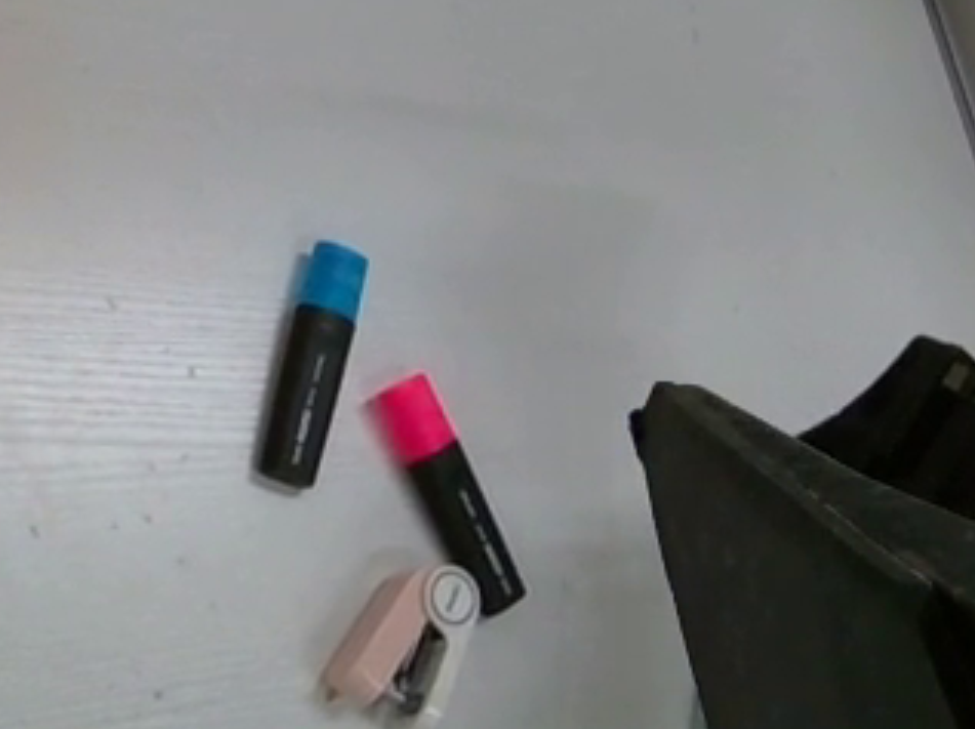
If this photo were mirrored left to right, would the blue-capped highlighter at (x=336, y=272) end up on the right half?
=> yes
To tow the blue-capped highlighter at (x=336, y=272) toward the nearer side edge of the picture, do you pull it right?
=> no
